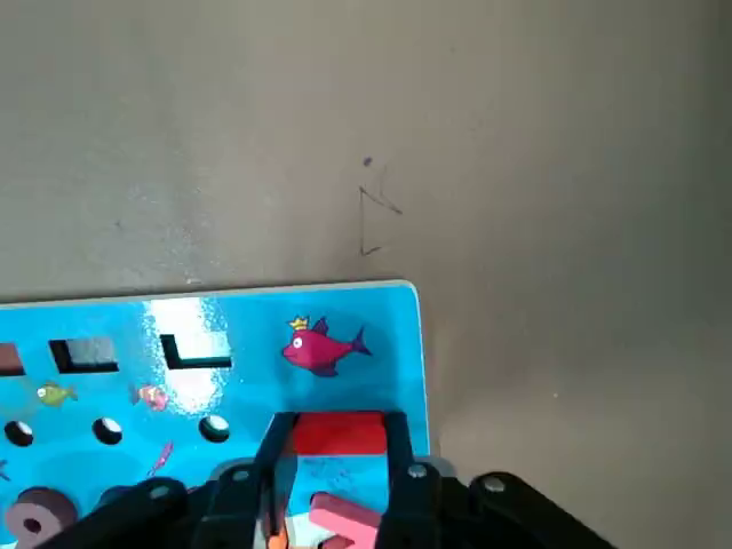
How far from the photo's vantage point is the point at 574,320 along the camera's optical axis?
0.146m

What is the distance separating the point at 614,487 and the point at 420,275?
108 mm

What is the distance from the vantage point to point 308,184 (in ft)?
0.466

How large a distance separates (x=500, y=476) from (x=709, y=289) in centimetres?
9.5

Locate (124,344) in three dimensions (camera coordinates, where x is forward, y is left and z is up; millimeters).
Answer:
(163, 90, -25)

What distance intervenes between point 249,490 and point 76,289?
11.0cm

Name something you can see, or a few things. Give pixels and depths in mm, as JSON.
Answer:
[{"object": "orange-red block", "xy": [340, 435], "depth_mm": 154}]

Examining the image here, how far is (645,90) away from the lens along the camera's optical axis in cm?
12.5

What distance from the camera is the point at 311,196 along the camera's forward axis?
0.470 feet

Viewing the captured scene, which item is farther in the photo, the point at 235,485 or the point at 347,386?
the point at 347,386

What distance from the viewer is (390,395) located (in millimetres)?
158

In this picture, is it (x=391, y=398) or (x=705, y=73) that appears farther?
(x=391, y=398)

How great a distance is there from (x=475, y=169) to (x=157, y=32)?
0.105 m

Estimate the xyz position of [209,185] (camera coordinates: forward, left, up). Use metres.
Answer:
(0.146, 0.052, 0.030)

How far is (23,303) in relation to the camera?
0.165 meters

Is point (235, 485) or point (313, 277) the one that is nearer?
point (235, 485)

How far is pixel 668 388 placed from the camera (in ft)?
0.489

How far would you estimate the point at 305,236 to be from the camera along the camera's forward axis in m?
0.147
